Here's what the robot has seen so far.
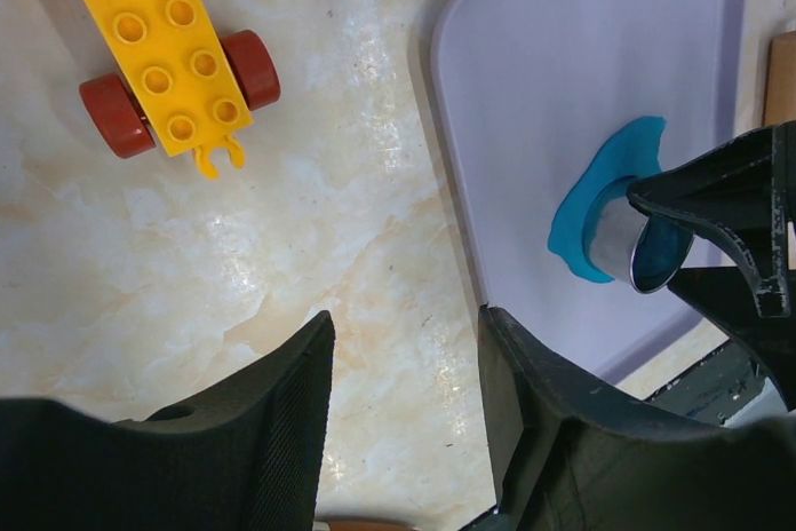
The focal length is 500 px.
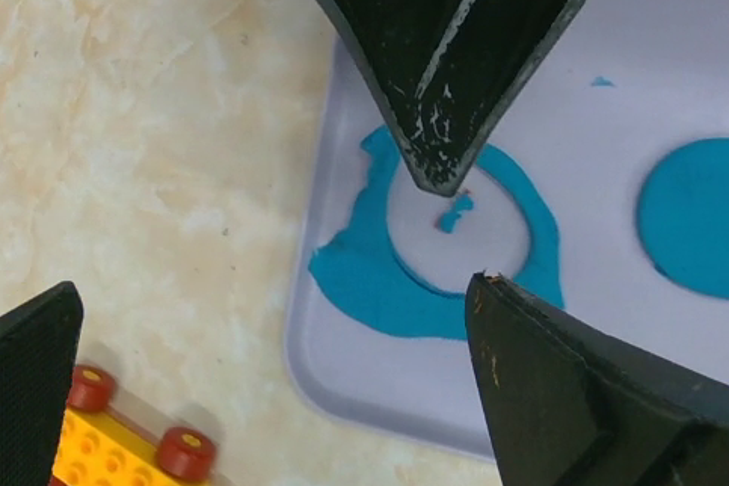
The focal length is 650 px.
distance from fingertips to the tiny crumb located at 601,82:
200 mm
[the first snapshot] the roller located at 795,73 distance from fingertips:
362 mm
